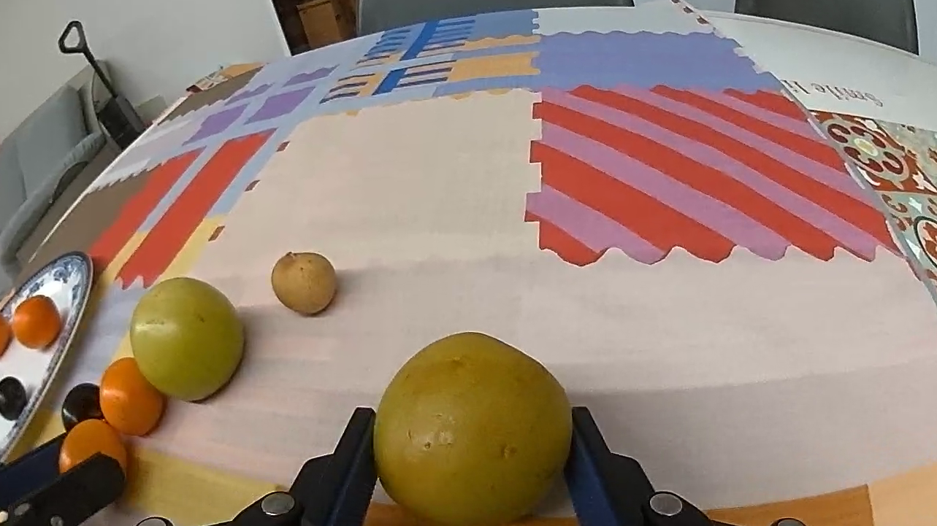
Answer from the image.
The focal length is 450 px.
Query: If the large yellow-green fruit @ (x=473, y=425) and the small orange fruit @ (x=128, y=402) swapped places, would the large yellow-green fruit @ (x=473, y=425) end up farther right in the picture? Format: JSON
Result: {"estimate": "no"}
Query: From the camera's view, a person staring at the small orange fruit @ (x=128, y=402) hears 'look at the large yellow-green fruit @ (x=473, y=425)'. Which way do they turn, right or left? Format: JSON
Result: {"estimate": "right"}
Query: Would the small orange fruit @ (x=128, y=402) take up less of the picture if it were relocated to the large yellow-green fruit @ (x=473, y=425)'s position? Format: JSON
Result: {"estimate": "no"}
